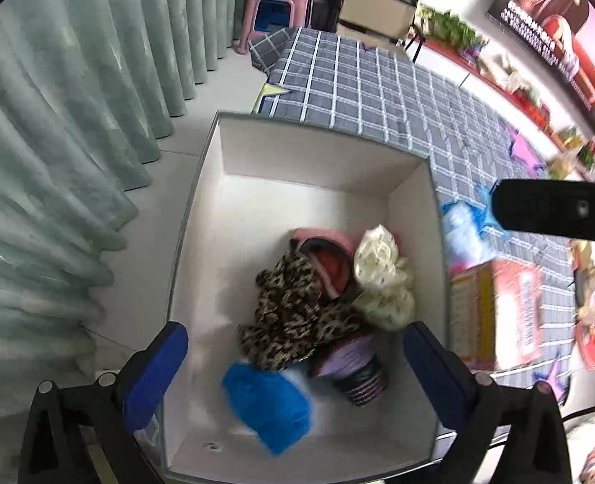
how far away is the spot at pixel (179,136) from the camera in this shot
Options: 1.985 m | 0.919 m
0.919 m

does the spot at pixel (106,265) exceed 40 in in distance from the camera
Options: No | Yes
No

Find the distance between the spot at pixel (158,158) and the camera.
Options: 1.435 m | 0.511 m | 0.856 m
0.856 m

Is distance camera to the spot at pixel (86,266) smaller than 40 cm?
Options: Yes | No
No

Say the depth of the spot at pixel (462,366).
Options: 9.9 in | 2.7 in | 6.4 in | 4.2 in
2.7 in

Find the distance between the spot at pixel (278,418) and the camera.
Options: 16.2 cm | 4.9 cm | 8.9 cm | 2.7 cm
16.2 cm

